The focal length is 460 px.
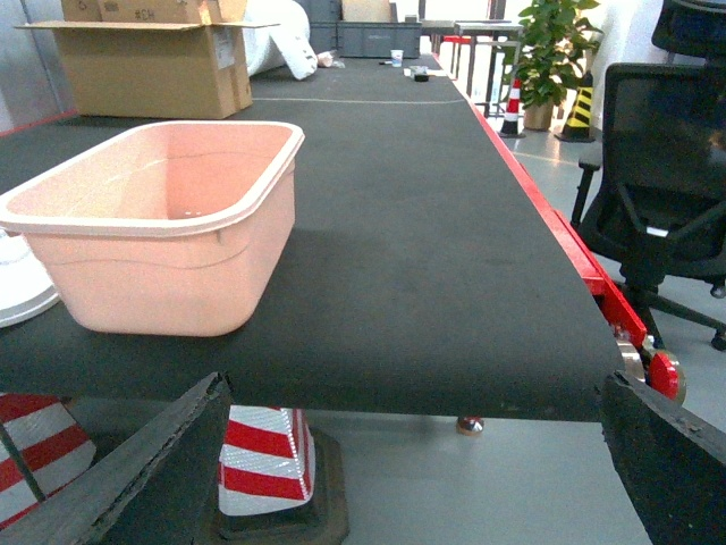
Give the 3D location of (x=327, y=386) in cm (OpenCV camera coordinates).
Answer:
(-4.4, 10.6, 46.2)

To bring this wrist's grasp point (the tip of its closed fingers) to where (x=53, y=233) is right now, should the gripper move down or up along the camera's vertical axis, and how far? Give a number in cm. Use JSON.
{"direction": "up", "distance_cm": 6.4}

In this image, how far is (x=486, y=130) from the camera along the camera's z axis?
125.2 centimetres

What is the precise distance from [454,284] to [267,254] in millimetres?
229

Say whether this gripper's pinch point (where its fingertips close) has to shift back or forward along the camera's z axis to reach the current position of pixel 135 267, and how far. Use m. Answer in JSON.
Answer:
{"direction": "forward", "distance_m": 0.303}

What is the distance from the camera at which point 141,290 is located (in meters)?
0.421

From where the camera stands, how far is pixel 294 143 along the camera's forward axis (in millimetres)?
558

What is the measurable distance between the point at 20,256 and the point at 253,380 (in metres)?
0.378

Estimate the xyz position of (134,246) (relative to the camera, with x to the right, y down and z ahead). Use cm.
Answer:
(-20.4, -3.1, 39.1)

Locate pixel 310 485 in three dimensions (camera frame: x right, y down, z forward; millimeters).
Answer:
(-143, 478, 1068)

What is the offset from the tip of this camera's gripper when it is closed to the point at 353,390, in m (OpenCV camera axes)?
(-0.027, 0.086, 0.360)

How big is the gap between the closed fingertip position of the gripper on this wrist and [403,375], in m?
0.365

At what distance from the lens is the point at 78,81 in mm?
1315

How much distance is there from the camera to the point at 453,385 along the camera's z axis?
45.4 cm

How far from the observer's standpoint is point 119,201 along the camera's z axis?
571mm

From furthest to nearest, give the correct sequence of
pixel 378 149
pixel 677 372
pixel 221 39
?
1. pixel 221 39
2. pixel 378 149
3. pixel 677 372

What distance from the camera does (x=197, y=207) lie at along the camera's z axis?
2.223 ft

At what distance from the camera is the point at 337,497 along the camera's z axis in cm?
114.9

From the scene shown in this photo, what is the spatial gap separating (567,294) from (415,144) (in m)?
0.679

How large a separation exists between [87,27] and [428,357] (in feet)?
4.258

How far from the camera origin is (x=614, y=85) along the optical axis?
4.157ft

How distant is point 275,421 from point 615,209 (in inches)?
50.07

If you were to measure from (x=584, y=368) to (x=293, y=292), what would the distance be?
33.0 centimetres

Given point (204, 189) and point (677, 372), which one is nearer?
point (677, 372)

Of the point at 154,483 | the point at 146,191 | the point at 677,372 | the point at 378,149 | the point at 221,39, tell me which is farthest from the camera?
the point at 221,39

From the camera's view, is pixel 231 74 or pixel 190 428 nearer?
pixel 190 428

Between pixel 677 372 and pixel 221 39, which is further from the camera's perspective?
pixel 221 39
